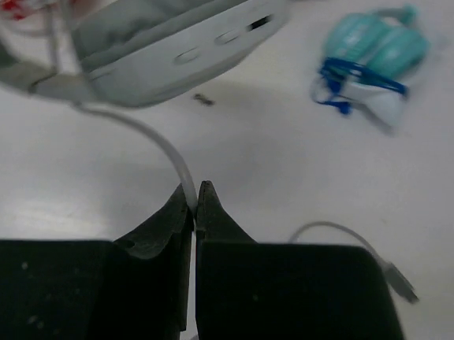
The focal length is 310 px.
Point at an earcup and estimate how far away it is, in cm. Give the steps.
Pixel: (356, 35)
Edges: (338, 24), (368, 51)
Apparent span = sqrt((368 - 338)**2 + (51 - 24)**2) = 40 px
True span ~ 5.1 cm
Distance from the camera = focal length * true span / apparent span = 310 * 5.1 / 40 = 39.5 cm
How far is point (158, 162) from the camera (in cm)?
38.6
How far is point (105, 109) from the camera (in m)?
0.41
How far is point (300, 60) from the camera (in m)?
0.46
